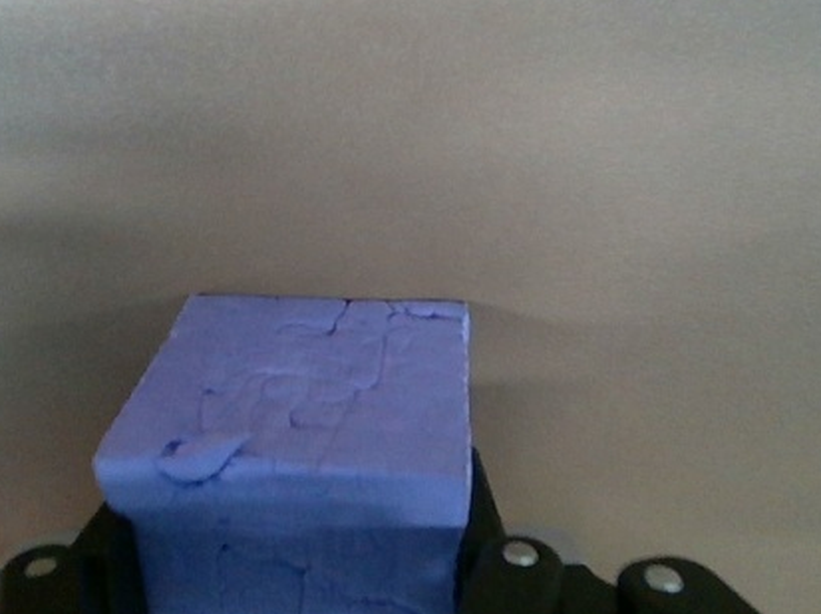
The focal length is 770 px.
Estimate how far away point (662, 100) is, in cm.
14.7
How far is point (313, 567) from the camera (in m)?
0.12
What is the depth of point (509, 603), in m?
0.10
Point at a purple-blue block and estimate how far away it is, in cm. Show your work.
Pixel: (285, 454)
Edges: (100, 483), (468, 483)
Size in the image = 468 - 100 = 368 px
Real size ~ 5.7 cm
Depth = focal length * real size / size in the image = 770 * 5.7 / 368 = 11.9 cm
